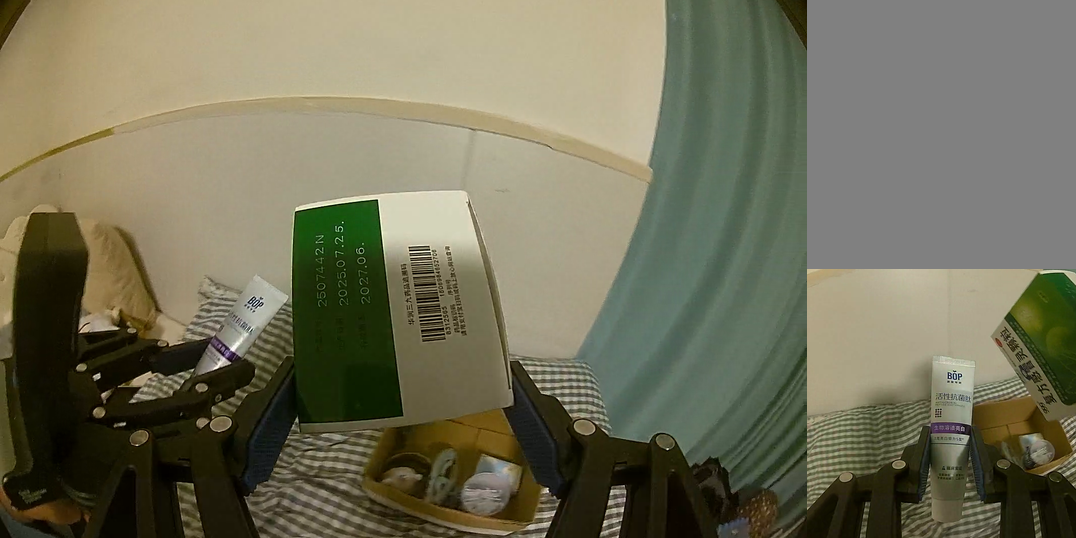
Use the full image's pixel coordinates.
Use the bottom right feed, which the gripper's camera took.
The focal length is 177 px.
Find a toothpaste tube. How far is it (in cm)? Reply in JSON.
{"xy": [951, 419], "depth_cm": 10.3}
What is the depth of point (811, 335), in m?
0.34
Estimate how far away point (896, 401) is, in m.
0.54
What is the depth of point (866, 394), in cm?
49.1
